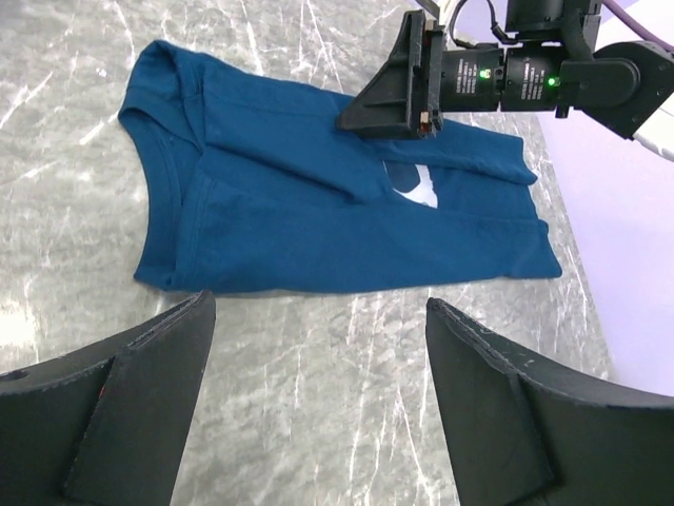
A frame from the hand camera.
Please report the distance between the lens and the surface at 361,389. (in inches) ~15 inches
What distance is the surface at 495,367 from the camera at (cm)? ~8 centimeters
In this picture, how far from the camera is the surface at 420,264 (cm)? ~47 centimeters
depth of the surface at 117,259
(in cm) ~29 centimeters
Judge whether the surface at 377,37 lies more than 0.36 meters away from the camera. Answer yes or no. Yes
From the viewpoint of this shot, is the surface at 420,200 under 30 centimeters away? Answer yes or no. No
